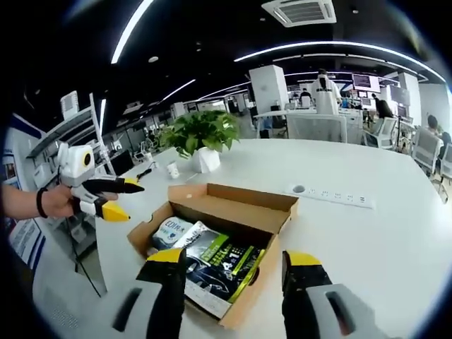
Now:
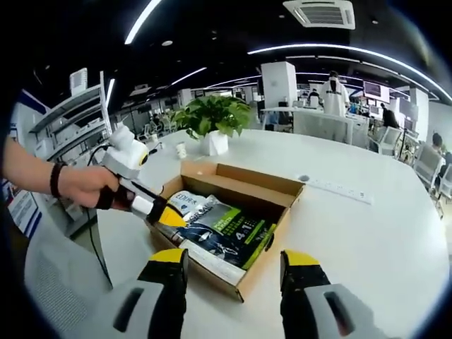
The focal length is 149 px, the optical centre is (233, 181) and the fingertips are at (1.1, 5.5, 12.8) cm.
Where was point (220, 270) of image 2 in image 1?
[207, 303]
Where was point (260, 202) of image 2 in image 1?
[247, 228]
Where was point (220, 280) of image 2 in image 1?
[207, 313]
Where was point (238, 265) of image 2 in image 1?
[224, 298]
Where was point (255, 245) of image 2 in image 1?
[242, 275]
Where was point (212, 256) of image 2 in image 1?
[199, 288]
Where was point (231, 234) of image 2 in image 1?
[218, 264]
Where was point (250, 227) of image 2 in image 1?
[238, 255]
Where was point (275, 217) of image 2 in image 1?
[263, 243]
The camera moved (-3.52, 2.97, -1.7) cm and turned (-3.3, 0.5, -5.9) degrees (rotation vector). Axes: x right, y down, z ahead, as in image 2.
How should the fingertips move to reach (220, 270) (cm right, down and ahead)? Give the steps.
Same point in image 1: (207, 303)
Lens distortion: too large to triangulate
Depth by eye: about 17.2 cm
Right of the camera: about -1.6 cm
Down from the camera: about 11.8 cm
From the fingertips = (right, down, depth) - fingertips = (-1.6, 11.8, 17.2) - (1.1, 5.5, 12.8) = (-2.7, 6.3, 4.4) cm
Between the fingers? no
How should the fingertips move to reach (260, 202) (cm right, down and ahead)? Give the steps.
Same point in image 1: (247, 228)
Lens distortion: small
With the camera's turn undone = (247, 228) rotated by (3.3, -0.5, 5.9) degrees = (241, 220)
Shift in x = 241 - 260 = -19 px
Pixels from centre = 241 - 233 = 8 px
Depth = (focal length * move right - pixels from centre * move ahead) / shift = (149 * (-3.52) - 8 * (-1.7)) / (-19) = (-524.48 - (-13.6)) / (-19) = -510.88 / (-19) = 26.9 cm
Right of the camera = (x - centre x) * depth / focal length = (260 - 233) * 26.9 / 149 = 4.9 cm
Down from the camera = (y - centre y) * depth / focal length = (202 - 181) * 26.9 / 149 = 3.8 cm
From the fingertips = (right, down, depth) - fingertips = (4.9, 3.8, 26.9) - (1.1, 5.5, 12.8) = (3.8, -1.7, 14.1) cm
Between the fingers? no
